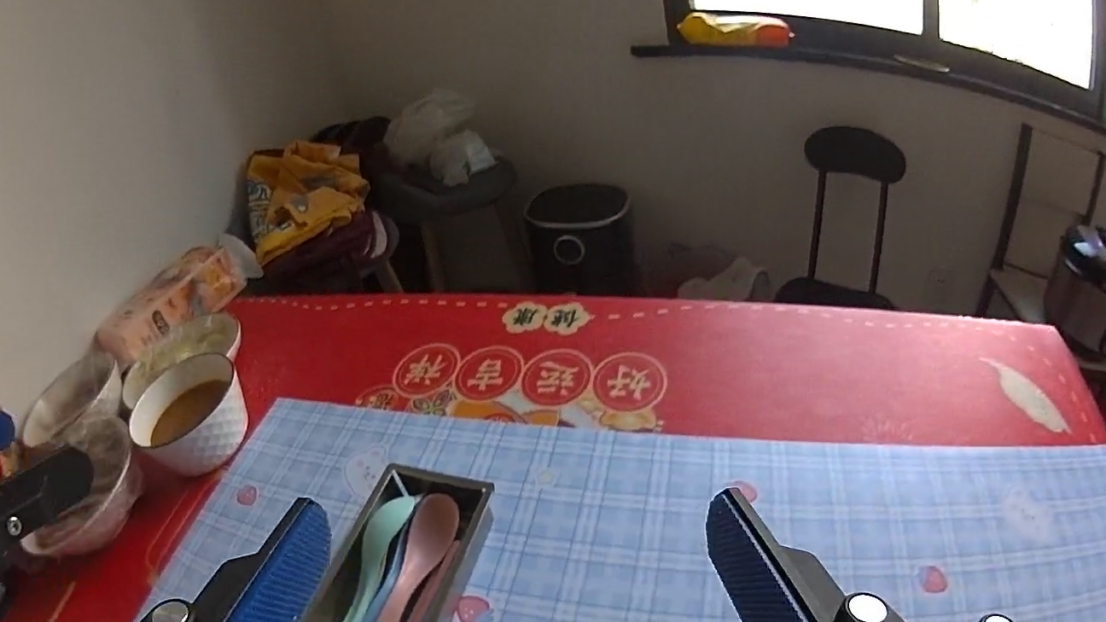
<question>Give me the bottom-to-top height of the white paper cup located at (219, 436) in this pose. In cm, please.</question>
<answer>6.8 cm.</answer>
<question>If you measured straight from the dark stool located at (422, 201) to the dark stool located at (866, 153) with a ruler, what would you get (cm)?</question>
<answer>97.0 cm.</answer>
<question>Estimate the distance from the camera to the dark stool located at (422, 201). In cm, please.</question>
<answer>103.2 cm.</answer>
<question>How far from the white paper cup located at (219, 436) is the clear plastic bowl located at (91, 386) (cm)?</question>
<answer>29.5 cm.</answer>
